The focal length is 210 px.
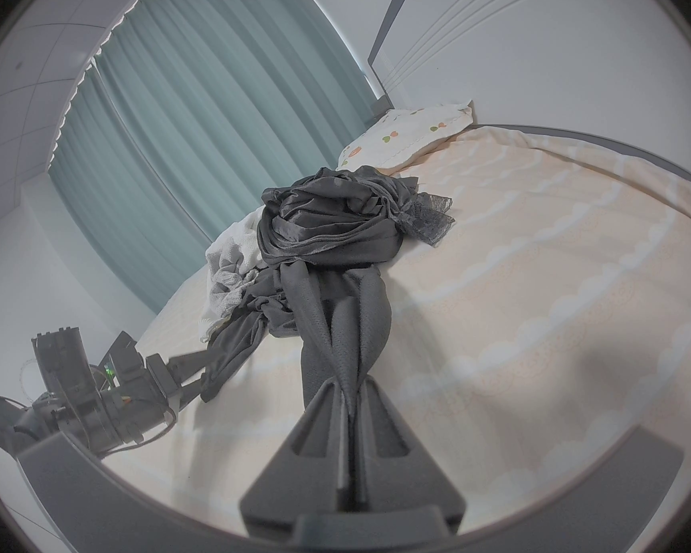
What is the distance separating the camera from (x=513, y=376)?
0.097 metres

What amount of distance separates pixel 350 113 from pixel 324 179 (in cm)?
132.7

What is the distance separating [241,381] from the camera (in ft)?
0.745

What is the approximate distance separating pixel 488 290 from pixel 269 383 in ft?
0.756

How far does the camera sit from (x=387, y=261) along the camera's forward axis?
25.1 centimetres

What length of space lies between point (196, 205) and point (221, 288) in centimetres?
158.8

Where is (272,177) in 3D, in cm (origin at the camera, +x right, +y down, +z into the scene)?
(-53.8, -72.0, 136.8)

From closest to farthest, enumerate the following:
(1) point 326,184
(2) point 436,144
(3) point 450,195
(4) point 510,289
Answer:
(4) point 510,289
(1) point 326,184
(3) point 450,195
(2) point 436,144

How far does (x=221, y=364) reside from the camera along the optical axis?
257 millimetres

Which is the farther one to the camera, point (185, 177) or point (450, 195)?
point (185, 177)

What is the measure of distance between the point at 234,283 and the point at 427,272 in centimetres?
31.5

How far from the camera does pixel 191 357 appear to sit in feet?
0.665

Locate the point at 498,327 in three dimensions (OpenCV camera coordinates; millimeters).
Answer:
(108, 36, 124)

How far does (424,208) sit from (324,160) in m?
1.325

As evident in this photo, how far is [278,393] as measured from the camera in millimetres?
186

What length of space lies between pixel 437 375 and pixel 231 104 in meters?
1.745

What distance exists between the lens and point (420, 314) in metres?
0.171

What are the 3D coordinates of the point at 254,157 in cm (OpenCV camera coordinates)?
(-64.7, -84.3, 126.9)

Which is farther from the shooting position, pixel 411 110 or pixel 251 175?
pixel 251 175

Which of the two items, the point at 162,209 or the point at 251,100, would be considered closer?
the point at 251,100

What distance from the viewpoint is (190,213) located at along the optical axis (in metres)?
1.461

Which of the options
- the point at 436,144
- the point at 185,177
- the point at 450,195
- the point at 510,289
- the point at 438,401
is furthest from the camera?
the point at 185,177

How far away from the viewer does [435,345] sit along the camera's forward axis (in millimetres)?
143
